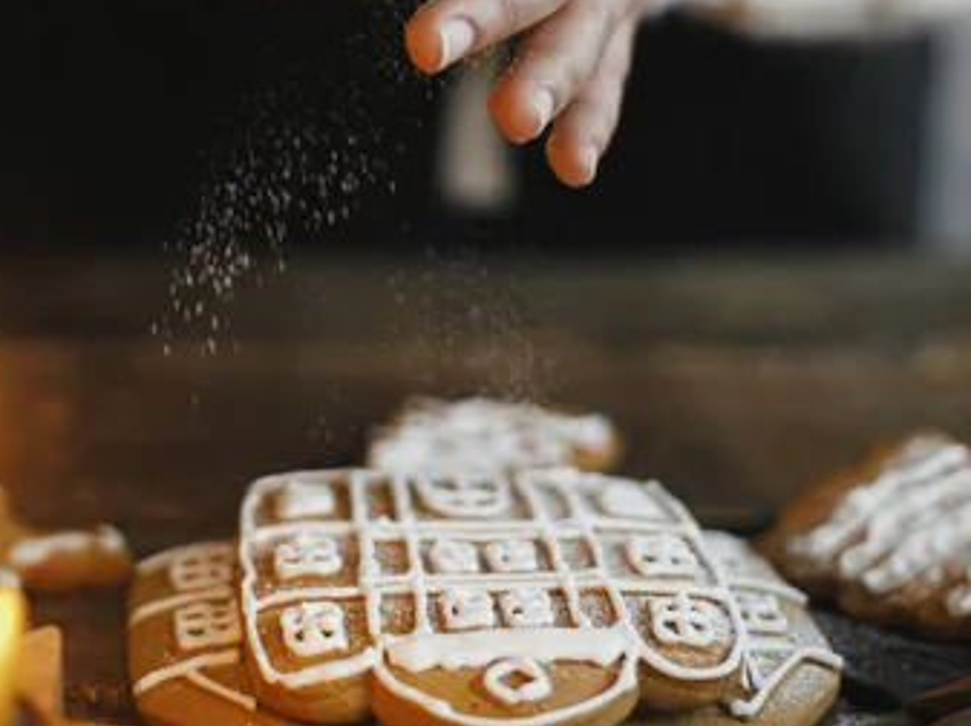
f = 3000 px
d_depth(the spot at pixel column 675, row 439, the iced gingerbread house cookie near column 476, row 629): 200 millimeters
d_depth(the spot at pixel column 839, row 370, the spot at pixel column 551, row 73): 296 millimeters
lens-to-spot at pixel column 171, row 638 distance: 637 millimeters
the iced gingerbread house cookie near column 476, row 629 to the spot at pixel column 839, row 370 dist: 296 millimeters
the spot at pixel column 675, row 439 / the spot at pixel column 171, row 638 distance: 219 millimeters
